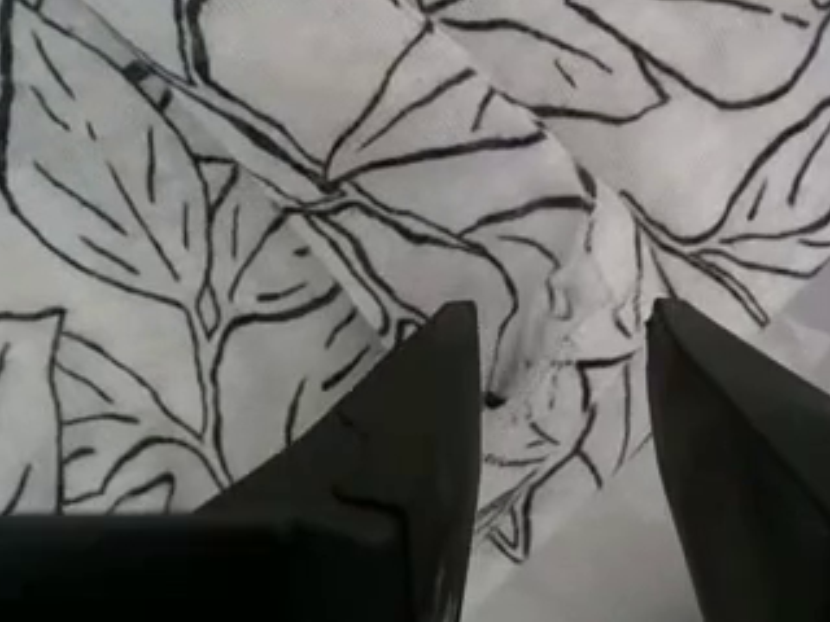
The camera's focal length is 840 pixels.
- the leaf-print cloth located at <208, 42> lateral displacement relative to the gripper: left 0.05 metres
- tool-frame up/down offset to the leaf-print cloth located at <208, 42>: up 0.04 metres
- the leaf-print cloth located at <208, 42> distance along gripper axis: 0.02 metres
